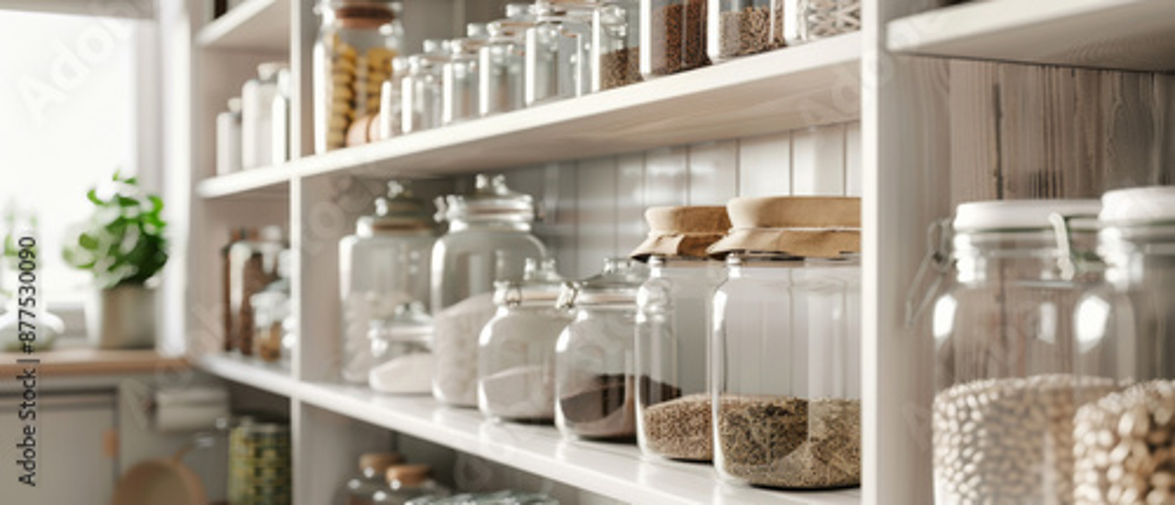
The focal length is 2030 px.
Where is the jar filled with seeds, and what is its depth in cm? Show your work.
Position in the image: (788, 344)
Endpoints: (786, 487), (793, 198)
Size in pixels = sqrt((793 - 786)^2 + (487 - 198)^2) = 289 px
True size: about 22.4 cm
Distance = focal length * true size / size in pixels = 2030 * 22.4 / 289 = 157.3 cm
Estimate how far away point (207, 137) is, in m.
2.837
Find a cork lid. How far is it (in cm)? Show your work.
Position in the image: (793, 226)
Endpoints: (708, 250), (858, 224)
Size in pixels = sqrt((858 - 708)^2 + (250 - 224)^2) = 152 px
True size: about 11.6 cm
Distance = focal length * true size / size in pixels = 2030 * 11.6 / 152 = 154.9 cm
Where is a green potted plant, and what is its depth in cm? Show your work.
Position in the image: (121, 261)
Endpoints: (121, 177), (121, 346)
Size in pixels = 346 - 177 = 169 px
True size: about 24.7 cm
Distance = focal length * true size / size in pixels = 2030 * 24.7 / 169 = 296.7 cm
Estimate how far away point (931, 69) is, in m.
1.391
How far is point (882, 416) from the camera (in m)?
1.384
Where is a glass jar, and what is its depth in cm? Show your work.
Position in the image: (473, 275)
Endpoints: (442, 400), (501, 177)
Size in pixels = sqrt((501 - 442)^2 + (400 - 177)^2) = 231 px
True size: about 24.3 cm
Distance = focal length * true size / size in pixels = 2030 * 24.3 / 231 = 213.5 cm
